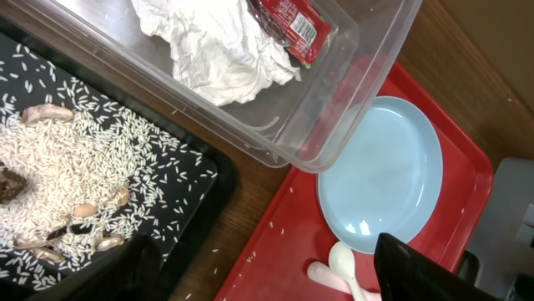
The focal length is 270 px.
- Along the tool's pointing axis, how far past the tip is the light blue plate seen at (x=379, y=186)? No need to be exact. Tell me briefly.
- 21 cm more.
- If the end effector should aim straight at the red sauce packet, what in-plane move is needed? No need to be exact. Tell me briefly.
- Just 4 cm to the right and 6 cm up.
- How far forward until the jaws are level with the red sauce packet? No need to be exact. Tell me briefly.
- Approx. 23 cm.
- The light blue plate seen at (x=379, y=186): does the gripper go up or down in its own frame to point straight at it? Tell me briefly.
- It's down.
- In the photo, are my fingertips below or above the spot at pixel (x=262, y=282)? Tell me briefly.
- In the photo, the fingertips are above the spot at pixel (x=262, y=282).
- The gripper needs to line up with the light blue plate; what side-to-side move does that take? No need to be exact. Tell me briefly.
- For the light blue plate: 14 cm to the right.
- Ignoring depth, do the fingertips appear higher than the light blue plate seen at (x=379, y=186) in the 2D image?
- No.
